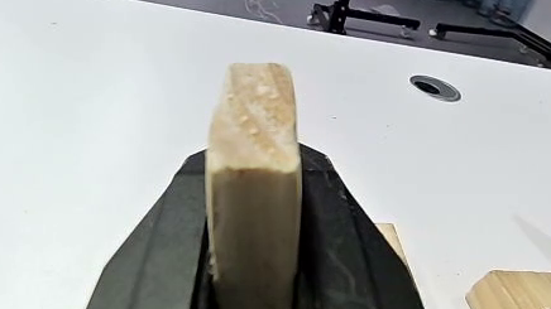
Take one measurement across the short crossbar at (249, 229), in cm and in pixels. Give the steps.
True size ≈ 1.4 cm
Opposite edges: (207, 229), (300, 229)
Size in pixels = 300 - 207 = 93 px
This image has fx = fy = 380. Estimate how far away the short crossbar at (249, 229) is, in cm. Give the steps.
Depth = focal length × true size / size in pixels = 380 × 1.4 / 93 = 5.7 cm
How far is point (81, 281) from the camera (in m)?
0.185
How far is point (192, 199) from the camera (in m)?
0.070
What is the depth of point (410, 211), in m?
0.268
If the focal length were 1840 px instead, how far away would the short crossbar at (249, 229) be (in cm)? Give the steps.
Depth = focal length × true size / size in pixels = 1840 × 1.4 / 93 = 27.7 cm
